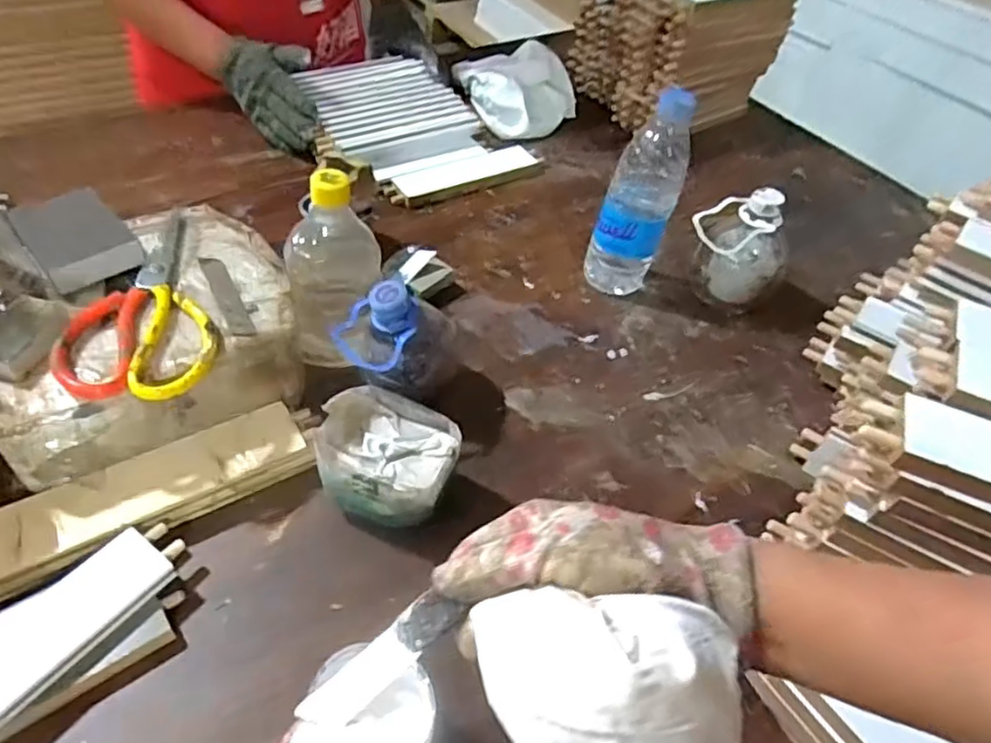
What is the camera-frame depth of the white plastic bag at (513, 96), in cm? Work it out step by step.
Edge pixels: (474, 109), (570, 78)
Physical size parallel to the image plane ≈ 14.5 cm
Size in pixels = √((570 - 474)² + (109 - 78)²) = 101 px
Focal length ≈ 670 px
Depth = focal length × physical size / size in pixels = 670 × 14.5 / 101 = 96.2 cm
